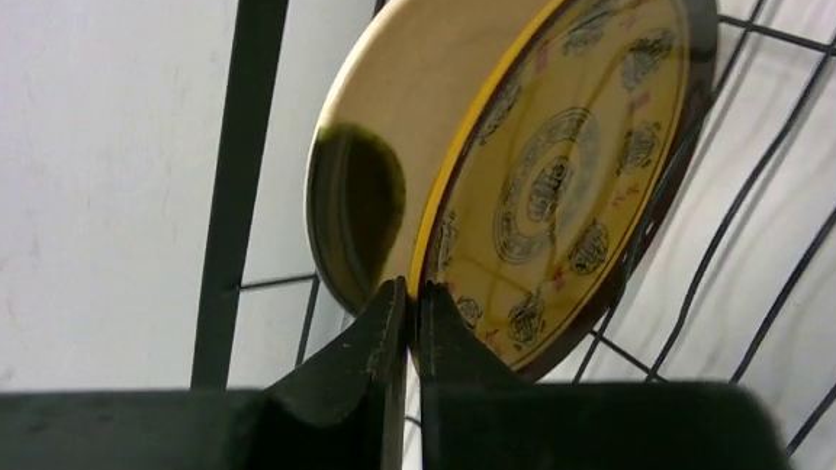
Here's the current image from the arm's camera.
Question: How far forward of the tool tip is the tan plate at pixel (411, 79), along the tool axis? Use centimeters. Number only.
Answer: 4.9

